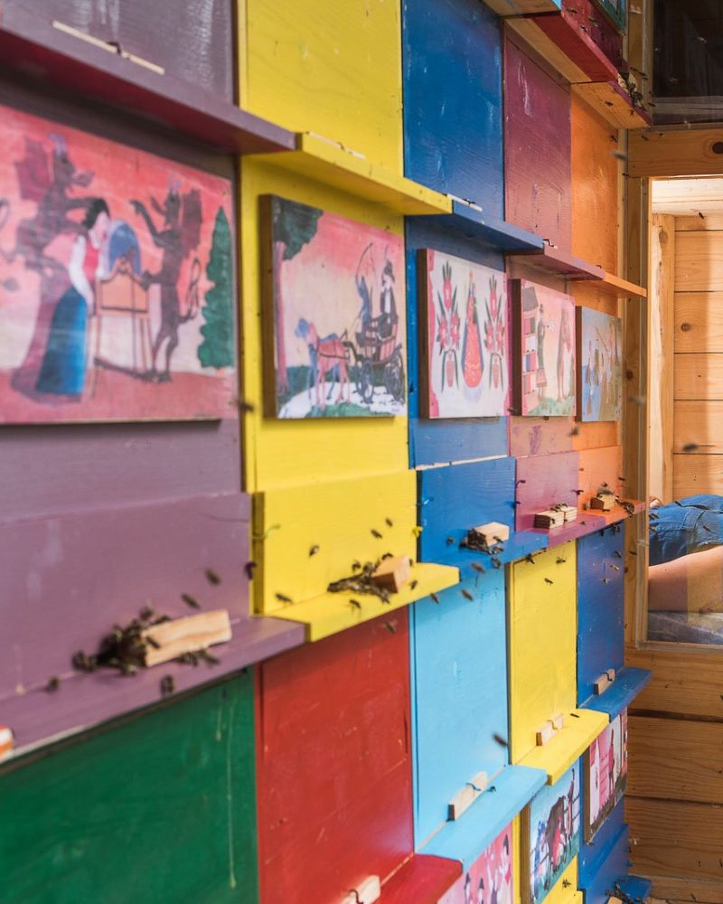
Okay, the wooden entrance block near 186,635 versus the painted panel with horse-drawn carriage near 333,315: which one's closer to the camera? The wooden entrance block is in front.
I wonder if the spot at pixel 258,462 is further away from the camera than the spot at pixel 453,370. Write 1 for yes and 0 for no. 0
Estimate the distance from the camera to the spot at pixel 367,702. The spot at pixel 367,702 sits about 117.1 centimeters away.
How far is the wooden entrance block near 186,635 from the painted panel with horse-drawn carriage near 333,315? Around 29.7 centimeters.
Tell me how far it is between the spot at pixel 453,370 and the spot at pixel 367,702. Close to 31.2 centimeters.
